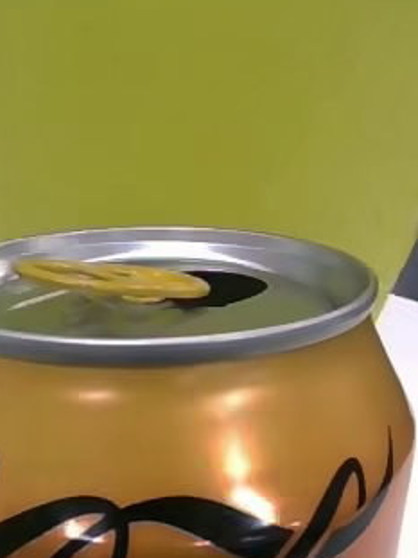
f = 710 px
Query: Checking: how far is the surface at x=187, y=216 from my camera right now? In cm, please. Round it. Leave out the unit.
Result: 19
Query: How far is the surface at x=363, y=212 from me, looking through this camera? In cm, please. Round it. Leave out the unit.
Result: 20
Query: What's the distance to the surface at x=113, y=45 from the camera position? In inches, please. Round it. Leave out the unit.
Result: 6
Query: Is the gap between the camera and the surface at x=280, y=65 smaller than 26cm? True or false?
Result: true
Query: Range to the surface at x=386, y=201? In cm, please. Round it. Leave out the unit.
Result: 20
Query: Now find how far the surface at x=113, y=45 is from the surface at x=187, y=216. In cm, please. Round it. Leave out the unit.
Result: 5
